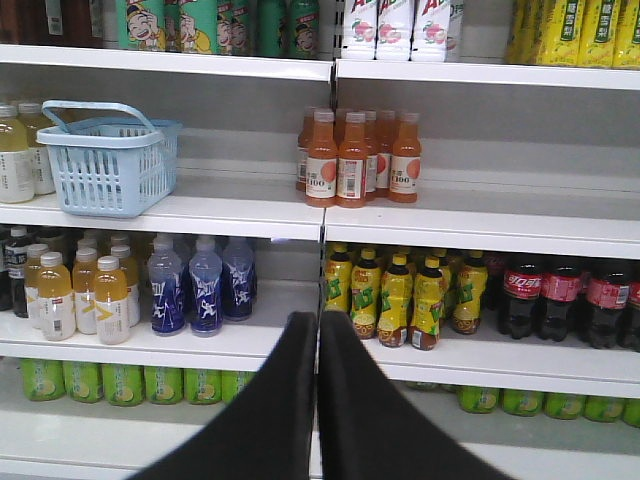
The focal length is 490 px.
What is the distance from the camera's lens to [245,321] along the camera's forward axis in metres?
1.168

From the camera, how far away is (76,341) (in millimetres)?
1055

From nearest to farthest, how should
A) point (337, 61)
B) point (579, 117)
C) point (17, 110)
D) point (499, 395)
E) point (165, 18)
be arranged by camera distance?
point (337, 61)
point (165, 18)
point (17, 110)
point (579, 117)
point (499, 395)

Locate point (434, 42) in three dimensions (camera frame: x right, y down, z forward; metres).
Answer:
(0.210, -0.329, 0.901)

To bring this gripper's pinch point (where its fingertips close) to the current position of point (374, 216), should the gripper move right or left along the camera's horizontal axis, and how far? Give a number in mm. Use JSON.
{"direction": "right", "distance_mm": 114}

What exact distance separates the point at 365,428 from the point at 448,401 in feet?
4.426

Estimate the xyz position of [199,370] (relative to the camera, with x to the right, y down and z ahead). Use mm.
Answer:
(-289, 356, 1222)

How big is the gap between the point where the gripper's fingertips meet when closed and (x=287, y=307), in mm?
1134

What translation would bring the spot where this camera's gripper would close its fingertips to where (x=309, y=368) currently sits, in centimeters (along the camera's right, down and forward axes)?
(-0.2, -0.4, -3.0)

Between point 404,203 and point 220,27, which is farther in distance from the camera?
point 404,203

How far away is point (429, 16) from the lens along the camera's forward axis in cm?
89.2

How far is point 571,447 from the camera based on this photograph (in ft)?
3.844

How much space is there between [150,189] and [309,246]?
48.9cm

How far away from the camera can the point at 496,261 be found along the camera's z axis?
3.784 ft

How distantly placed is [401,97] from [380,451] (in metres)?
1.208

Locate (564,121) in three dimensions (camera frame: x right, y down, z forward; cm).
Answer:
(58.8, -24.8, 119.5)

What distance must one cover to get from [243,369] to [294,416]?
1020 mm

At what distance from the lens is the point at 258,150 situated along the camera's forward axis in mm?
1253

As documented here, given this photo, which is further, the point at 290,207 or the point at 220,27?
the point at 290,207

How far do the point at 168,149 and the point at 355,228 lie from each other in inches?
16.68

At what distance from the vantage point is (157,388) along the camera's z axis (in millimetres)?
1247

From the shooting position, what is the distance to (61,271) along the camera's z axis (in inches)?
40.54

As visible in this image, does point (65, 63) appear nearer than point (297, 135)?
Yes

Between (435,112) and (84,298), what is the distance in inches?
35.39

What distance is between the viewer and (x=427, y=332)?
106.4cm

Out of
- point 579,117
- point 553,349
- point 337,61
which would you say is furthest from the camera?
point 579,117

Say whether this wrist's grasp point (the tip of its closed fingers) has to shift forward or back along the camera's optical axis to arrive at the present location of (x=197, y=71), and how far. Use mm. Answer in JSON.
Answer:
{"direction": "forward", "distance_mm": 737}
